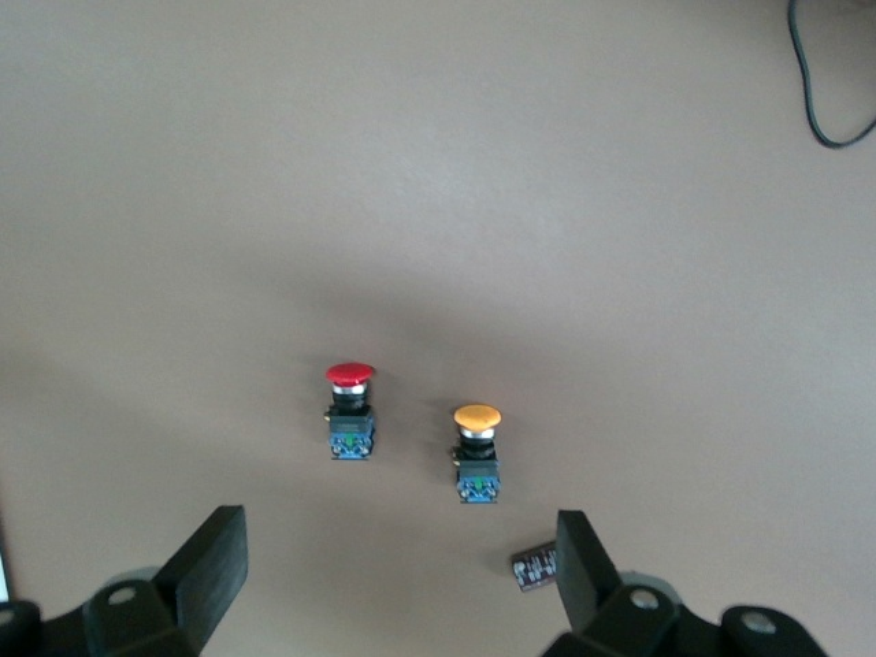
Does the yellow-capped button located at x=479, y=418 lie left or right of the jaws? right
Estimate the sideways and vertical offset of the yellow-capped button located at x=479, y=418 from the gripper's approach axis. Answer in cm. right: 4.5 cm and down: 4.6 cm
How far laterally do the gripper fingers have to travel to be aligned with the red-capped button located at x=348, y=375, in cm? left: 6.3 cm
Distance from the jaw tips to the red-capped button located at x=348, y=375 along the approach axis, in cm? about 27.5 cm
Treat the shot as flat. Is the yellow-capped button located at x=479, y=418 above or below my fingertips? above
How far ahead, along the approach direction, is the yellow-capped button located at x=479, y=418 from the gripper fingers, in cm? about 27.6 cm
